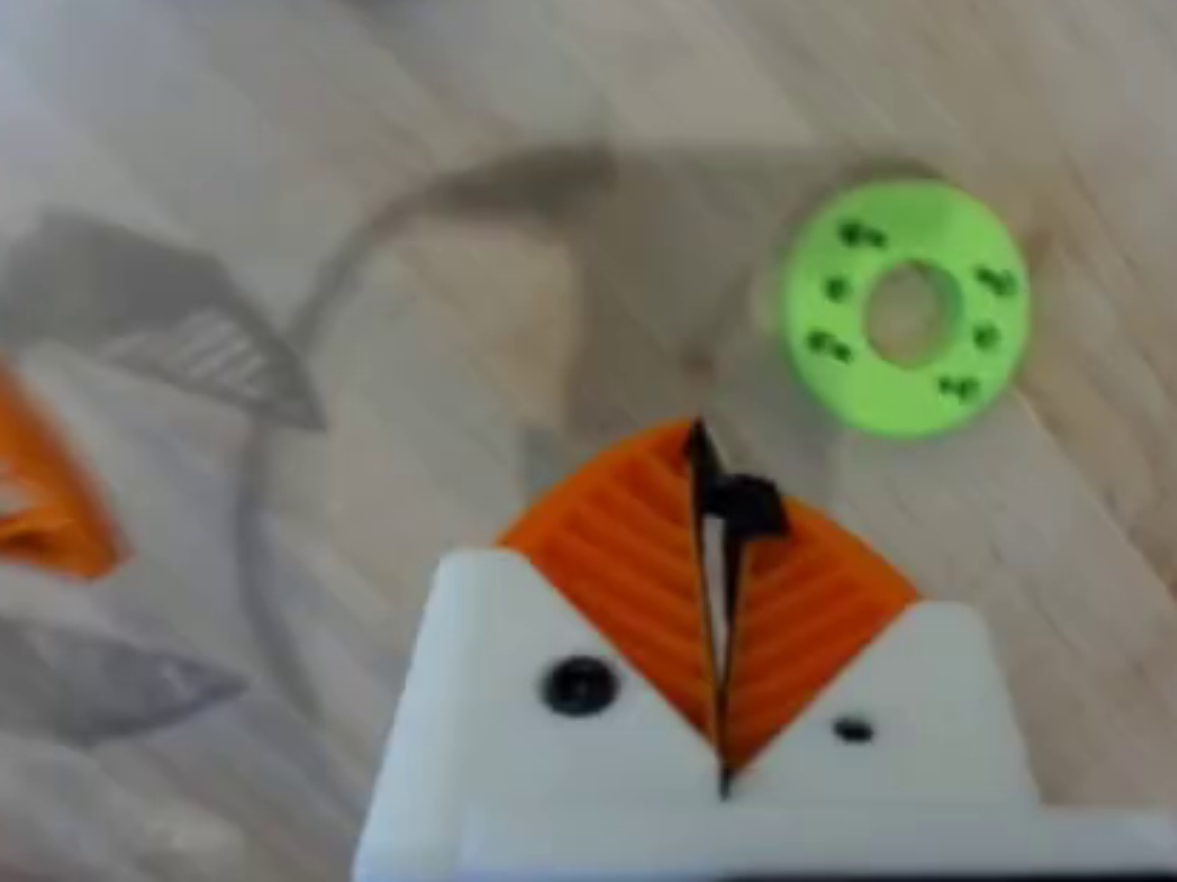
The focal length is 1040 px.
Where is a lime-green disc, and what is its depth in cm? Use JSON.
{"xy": [889, 225], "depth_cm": 35.1}
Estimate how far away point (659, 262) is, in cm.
36.1
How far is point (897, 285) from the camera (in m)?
0.372
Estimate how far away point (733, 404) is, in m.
0.376
